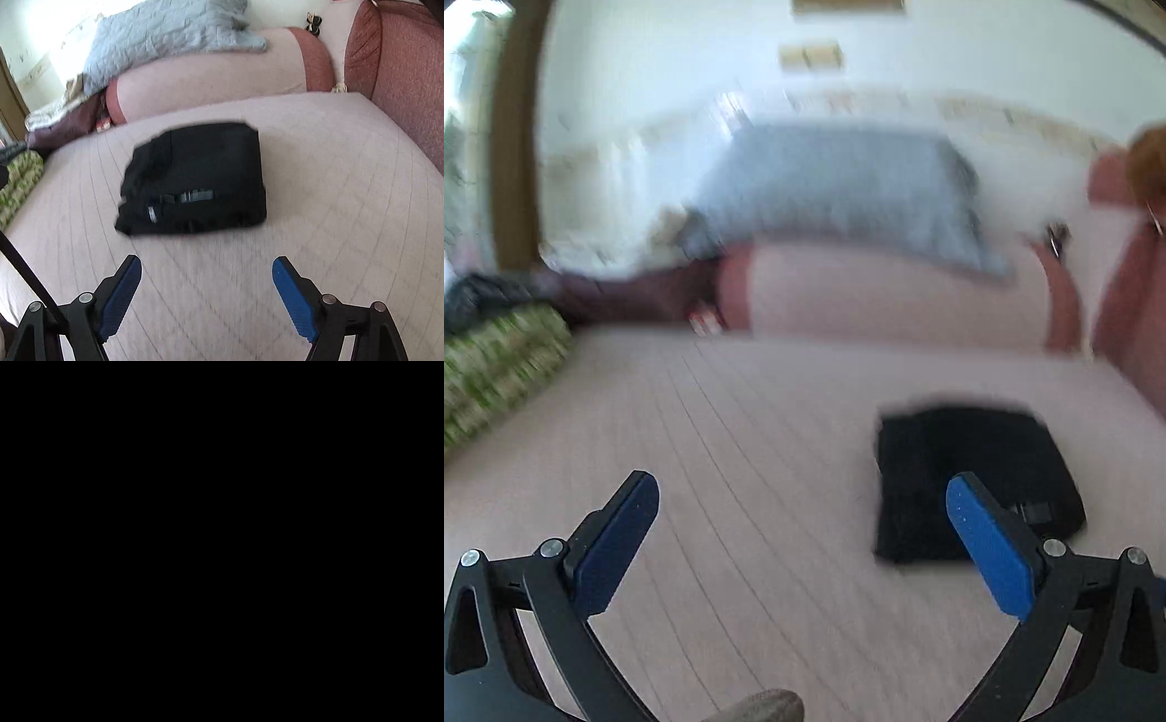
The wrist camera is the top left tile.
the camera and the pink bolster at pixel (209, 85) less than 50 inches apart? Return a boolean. True
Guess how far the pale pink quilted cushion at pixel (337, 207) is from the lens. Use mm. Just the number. 207
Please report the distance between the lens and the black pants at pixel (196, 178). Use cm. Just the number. 21.1
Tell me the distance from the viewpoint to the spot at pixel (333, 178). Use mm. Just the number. 244
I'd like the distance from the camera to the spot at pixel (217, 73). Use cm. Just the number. 52.9
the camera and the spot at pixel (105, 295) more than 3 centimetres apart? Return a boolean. True
